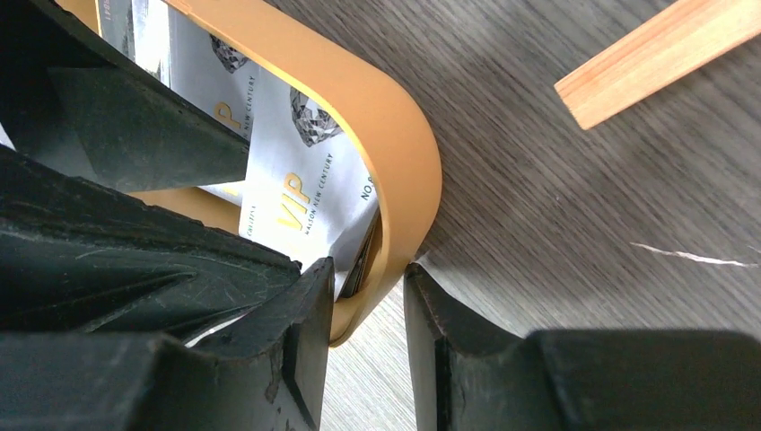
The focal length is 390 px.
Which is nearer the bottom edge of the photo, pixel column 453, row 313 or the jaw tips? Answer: pixel column 453, row 313
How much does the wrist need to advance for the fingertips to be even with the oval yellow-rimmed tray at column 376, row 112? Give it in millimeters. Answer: about 8 mm
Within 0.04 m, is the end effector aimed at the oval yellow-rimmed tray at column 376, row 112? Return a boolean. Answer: false
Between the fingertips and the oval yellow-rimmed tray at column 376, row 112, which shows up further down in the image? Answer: the fingertips
